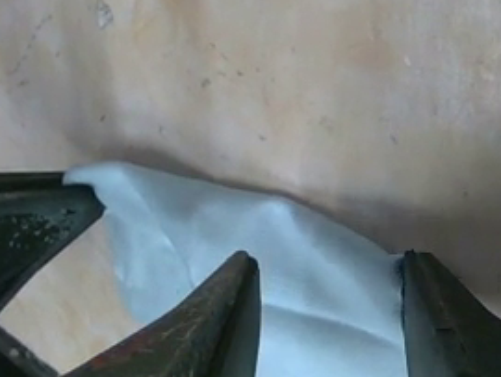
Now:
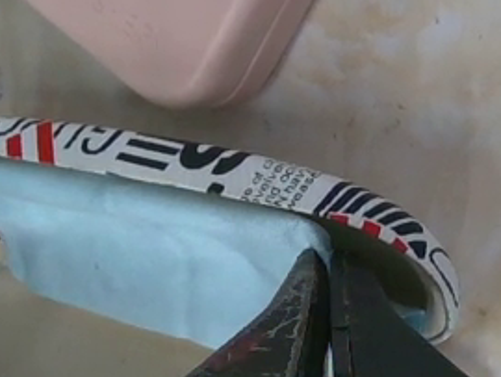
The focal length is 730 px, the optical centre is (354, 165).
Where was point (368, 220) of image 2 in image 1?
moved
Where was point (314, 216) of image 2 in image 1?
moved
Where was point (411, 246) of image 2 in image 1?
moved
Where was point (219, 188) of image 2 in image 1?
moved
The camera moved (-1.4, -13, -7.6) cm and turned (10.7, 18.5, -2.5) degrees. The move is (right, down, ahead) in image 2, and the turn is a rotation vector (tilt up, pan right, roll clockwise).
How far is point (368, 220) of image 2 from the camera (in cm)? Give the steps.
Match in image 1: it moved, so can't triangulate
Estimated depth ~ 13.4 cm
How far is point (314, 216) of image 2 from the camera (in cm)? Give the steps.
Match in image 1: it moved, so can't triangulate
Estimated depth ~ 13.7 cm
